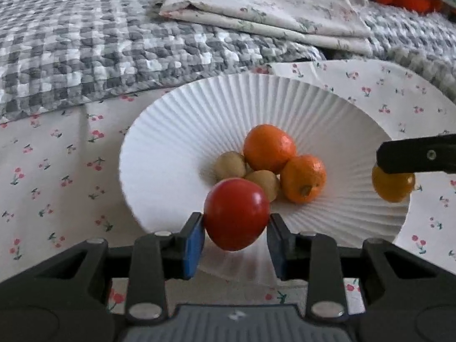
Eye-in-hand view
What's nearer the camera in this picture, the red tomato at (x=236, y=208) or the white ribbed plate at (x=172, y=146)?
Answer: The red tomato.
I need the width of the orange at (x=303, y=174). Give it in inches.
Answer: 1.4 in.
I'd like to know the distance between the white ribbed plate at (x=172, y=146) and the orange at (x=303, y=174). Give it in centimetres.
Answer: 10.2 cm.
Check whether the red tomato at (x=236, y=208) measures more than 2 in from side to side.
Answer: No.
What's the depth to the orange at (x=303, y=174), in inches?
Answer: 8.5 in.
